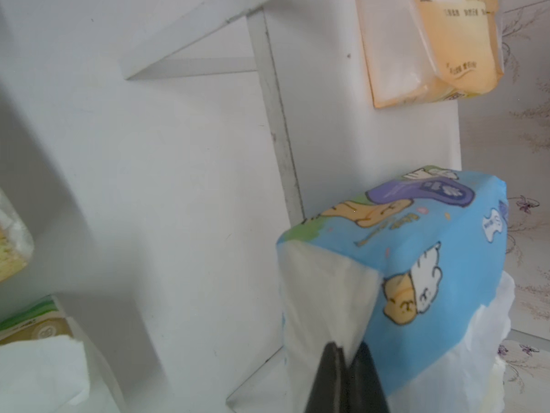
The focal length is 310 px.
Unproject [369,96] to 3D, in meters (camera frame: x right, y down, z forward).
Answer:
(0.049, -0.053, 0.148)

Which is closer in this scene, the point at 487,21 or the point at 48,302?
the point at 487,21

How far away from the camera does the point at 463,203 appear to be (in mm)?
116

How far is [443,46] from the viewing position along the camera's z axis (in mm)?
122

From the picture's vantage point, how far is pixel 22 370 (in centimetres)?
17.4

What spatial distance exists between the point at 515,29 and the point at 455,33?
25.8 cm

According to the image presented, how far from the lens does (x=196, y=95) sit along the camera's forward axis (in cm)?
26.7

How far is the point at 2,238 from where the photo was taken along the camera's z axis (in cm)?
17.6

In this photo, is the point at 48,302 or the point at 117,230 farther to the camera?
the point at 117,230

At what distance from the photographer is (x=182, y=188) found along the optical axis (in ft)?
0.881

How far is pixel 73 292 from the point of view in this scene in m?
0.235

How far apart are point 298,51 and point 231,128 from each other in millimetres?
176

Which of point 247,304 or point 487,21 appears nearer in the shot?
point 487,21

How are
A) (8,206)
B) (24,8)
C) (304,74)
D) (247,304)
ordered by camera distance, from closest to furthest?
(304,74), (8,206), (24,8), (247,304)

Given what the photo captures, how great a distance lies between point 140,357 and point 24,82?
0.613ft

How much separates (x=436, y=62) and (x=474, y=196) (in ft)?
0.191

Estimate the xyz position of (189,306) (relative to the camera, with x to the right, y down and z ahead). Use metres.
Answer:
(-0.067, 0.077, 0.284)

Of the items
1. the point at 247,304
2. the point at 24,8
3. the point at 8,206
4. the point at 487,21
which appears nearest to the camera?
the point at 487,21

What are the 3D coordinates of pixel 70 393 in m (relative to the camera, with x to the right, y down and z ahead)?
(-0.099, 0.086, 0.187)

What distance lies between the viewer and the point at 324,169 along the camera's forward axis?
0.440 feet

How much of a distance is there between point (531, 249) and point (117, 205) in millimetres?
464

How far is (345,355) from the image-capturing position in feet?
0.253

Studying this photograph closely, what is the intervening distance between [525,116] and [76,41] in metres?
0.422
